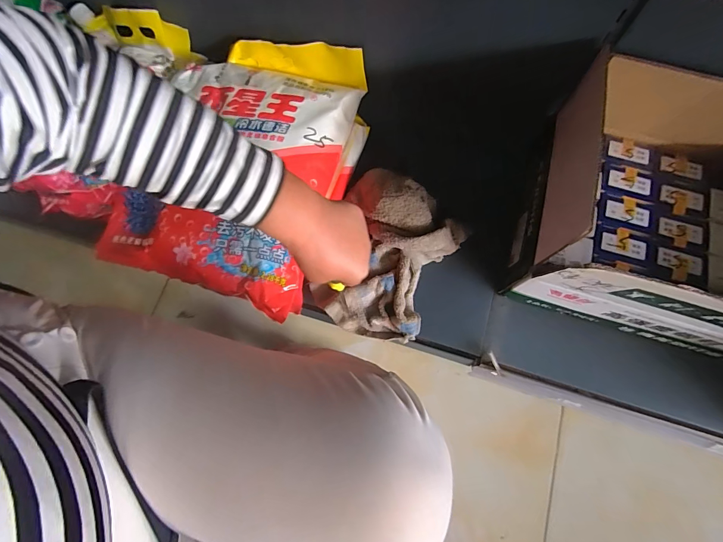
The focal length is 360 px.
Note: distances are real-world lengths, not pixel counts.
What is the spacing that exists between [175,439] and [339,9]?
495mm

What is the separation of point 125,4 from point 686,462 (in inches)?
47.12

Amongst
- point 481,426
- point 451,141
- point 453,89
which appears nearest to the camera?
point 453,89

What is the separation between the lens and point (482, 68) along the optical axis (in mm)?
485

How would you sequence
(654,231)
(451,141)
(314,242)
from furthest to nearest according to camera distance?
1. (451,141)
2. (654,231)
3. (314,242)

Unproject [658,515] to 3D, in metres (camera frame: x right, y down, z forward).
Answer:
(0.510, 0.419, 0.620)

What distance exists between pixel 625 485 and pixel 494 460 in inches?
10.05

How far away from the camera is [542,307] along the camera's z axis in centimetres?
53.0

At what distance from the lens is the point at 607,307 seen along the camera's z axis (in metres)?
0.453

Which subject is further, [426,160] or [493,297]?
[426,160]

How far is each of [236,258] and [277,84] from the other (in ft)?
0.873

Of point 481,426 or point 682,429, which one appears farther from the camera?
point 481,426

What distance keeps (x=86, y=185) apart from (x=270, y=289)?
331mm

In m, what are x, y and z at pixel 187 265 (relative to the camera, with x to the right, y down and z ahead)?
(-0.237, -0.008, 0.493)

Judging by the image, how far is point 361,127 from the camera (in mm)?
578

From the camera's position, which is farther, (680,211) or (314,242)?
(680,211)

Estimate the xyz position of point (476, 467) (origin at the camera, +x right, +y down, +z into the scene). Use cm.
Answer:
(19.9, 34.1, 62.7)

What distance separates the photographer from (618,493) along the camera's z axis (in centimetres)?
64.9

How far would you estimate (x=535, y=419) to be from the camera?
0.638m

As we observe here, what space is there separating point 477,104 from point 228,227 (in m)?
0.400

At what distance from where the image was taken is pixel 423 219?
1.733ft

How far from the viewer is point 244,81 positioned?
53.7 cm

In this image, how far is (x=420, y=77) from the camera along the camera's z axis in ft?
1.717
